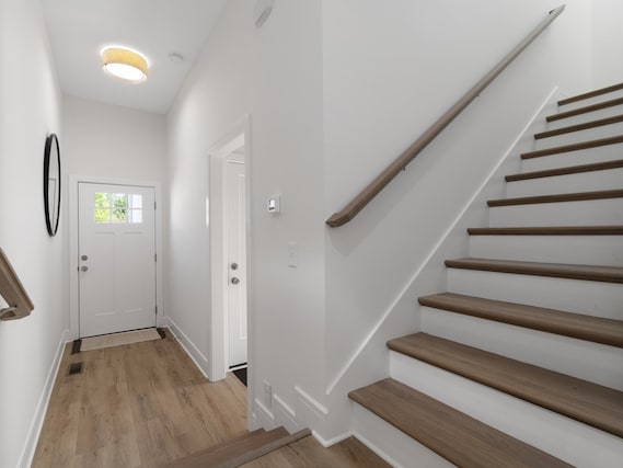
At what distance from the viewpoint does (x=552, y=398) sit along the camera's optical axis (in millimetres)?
1052

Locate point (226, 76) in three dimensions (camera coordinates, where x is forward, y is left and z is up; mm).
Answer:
(2335, 656, 1202)

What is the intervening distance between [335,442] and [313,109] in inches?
59.1

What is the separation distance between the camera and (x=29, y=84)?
1.92 metres

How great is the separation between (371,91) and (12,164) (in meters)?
1.89

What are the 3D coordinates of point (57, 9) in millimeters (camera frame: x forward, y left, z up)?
(2333, 1992, 1758)

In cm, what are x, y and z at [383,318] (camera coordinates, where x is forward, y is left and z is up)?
(156, -36, -42)

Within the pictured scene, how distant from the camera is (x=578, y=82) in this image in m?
3.08

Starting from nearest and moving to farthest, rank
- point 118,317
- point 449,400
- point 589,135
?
point 449,400
point 589,135
point 118,317

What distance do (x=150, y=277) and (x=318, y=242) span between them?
146 inches

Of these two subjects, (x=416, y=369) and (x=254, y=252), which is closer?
(x=416, y=369)

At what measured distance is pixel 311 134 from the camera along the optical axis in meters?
1.44

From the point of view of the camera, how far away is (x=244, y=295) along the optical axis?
3.08 m

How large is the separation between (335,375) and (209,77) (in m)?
2.58

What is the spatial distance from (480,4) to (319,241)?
1.91m

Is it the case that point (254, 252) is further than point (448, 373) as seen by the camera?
Yes

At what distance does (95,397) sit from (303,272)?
2343mm

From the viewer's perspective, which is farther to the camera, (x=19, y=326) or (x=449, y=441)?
(x=19, y=326)

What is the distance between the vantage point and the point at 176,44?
9.19 ft

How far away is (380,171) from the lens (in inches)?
61.0

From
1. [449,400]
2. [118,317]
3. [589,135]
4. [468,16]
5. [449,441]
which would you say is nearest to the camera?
[449,441]

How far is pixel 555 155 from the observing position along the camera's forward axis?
7.34 ft

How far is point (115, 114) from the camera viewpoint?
13.2 ft
